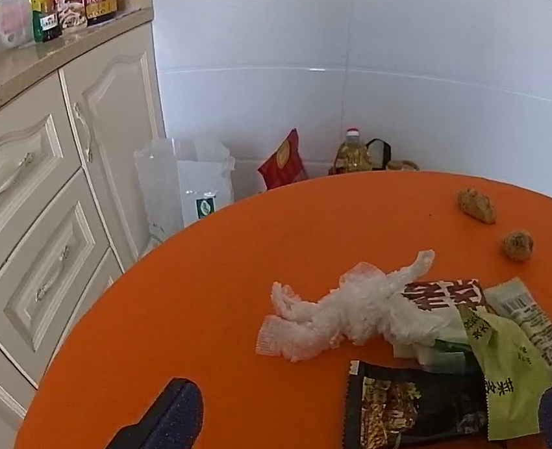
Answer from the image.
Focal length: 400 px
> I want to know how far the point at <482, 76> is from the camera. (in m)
0.835 metres.
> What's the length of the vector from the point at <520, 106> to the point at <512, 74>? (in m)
0.088 metres.
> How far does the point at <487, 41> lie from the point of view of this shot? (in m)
0.786 metres.
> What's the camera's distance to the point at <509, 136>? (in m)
0.885 metres.
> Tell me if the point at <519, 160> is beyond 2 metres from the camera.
No.
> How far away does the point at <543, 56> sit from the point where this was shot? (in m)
0.741 metres.
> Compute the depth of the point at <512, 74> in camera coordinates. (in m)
0.799 metres.
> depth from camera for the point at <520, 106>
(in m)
0.833 metres.
